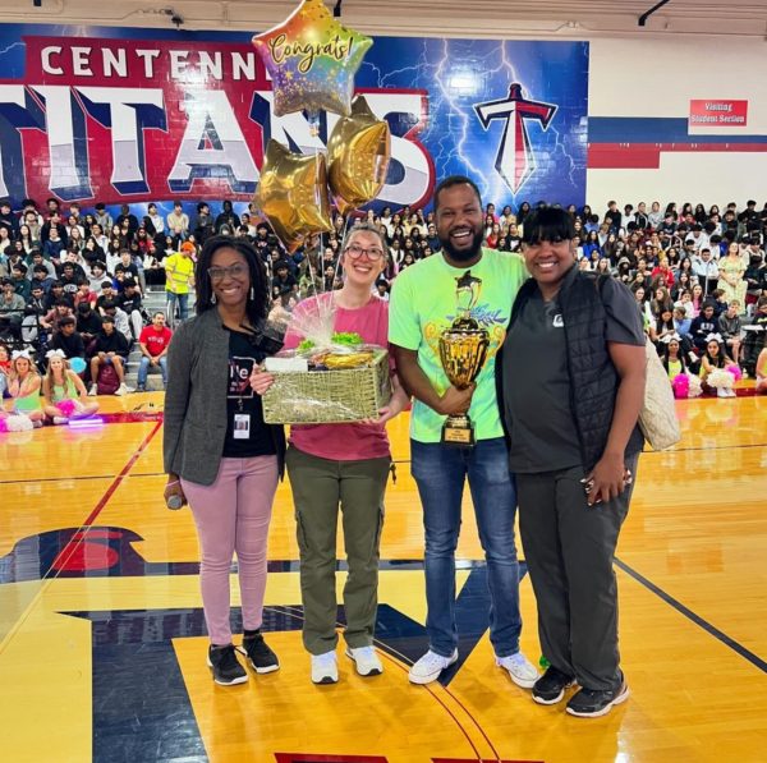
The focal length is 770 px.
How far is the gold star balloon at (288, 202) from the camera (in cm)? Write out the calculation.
Endpoints: (280, 143), (291, 252)
Actual size ~ 38.6 cm
Size in pixels = sqrt((291 - 280)**2 + (252 - 143)**2) = 110 px
Depth = focal length * actual size / size in pixels = 770 * 38.6 / 110 = 270.2 cm
